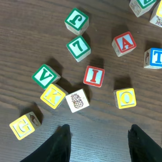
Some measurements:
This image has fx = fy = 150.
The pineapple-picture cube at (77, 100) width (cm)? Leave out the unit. 3.1
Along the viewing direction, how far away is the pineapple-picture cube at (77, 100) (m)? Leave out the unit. 0.233
